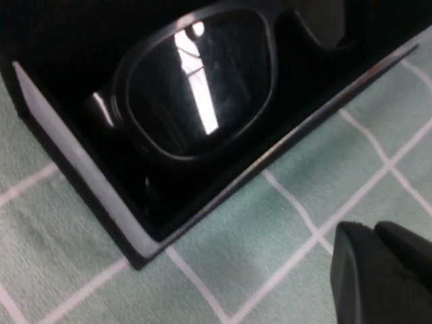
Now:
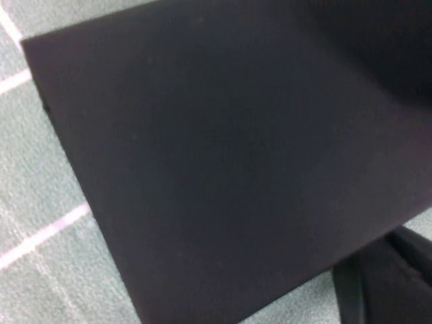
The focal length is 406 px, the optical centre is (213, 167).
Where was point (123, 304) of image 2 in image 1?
[89, 235]
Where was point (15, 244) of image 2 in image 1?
[2, 192]
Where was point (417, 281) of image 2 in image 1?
on the gripper
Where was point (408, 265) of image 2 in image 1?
on the gripper
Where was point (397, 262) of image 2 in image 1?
on the gripper
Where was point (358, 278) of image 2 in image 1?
on the gripper
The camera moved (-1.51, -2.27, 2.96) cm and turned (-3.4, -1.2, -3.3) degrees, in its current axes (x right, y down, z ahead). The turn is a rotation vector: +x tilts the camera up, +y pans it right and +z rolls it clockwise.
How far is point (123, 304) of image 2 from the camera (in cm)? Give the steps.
In image 1: (89, 235)
Lens distortion: small
With the camera's turn undone = (89, 235) rotated by (3.4, 1.2, 3.3) degrees = (96, 203)
Parallax in y = 203 - 304 = -101 px
Pixels from centre = 203 - 167 = 36 px
Depth = (focal length * move down - pixels from centre * move ahead) / parallax = (406 * (-2.27) - 36 * 2.96) / (-101) = (-921.62 - 106.56) / (-101) = -1028.18 / (-101) = 10.2 cm
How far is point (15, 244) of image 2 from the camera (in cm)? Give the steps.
In image 1: (2, 192)
Lens distortion: small
With the camera's turn undone = (2, 192) rotated by (3.4, 1.2, 3.3) degrees = (13, 156)
Parallax in y = 156 - 244 = -88 px
Pixels from centre = 156 - 167 = -11 px
Depth = (focal length * move down - pixels from centre * move ahead) / parallax = (406 * (-2.27) - (-11) * 2.96) / (-88) = (-921.62 - (-32.56)) / (-88) = -889.06 / (-88) = 10.1 cm
